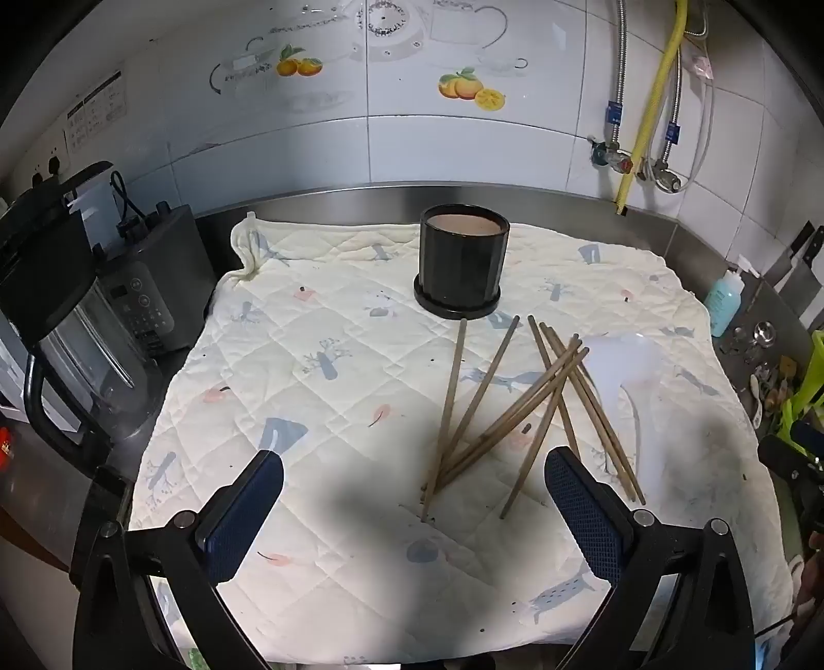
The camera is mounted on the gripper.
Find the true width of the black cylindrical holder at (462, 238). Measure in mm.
~95 millimetres
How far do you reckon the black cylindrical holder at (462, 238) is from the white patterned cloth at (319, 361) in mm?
~198 millimetres
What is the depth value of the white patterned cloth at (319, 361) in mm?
~330 millimetres
